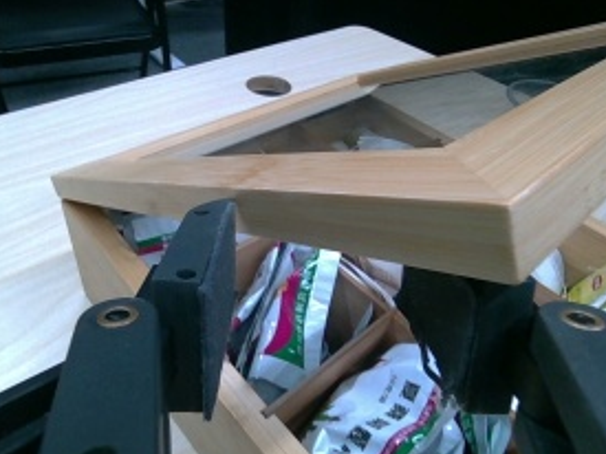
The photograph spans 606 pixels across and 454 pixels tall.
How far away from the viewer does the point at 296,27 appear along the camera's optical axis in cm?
161.7

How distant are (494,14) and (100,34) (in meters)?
0.899

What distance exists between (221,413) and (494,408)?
118 millimetres

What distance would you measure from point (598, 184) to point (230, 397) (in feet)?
0.431

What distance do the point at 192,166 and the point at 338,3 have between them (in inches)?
58.87

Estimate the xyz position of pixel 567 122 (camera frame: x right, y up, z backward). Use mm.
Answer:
(52, 21, -95)

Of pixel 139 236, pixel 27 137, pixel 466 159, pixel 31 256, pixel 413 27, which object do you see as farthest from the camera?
pixel 413 27

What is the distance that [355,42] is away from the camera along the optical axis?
0.637 metres

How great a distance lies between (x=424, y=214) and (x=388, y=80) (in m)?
0.287

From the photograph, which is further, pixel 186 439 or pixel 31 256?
pixel 31 256

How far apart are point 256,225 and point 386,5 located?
139.8cm

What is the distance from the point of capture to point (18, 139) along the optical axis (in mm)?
389

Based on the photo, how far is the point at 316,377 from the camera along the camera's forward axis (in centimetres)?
18.1

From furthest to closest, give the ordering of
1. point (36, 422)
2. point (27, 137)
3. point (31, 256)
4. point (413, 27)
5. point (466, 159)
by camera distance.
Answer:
point (413, 27), point (27, 137), point (31, 256), point (466, 159), point (36, 422)

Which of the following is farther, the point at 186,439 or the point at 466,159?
the point at 186,439

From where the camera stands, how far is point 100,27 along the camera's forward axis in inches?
42.74

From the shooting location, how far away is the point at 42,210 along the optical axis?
0.331 m

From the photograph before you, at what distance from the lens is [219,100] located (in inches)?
18.78

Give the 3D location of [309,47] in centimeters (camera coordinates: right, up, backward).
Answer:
(0.8, 23.0, -60.7)

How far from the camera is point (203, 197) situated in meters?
0.129

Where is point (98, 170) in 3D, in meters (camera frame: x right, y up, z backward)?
(-0.092, 0.025, -0.211)

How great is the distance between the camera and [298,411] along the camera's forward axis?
0.178 m

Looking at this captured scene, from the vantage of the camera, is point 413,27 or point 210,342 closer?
point 210,342
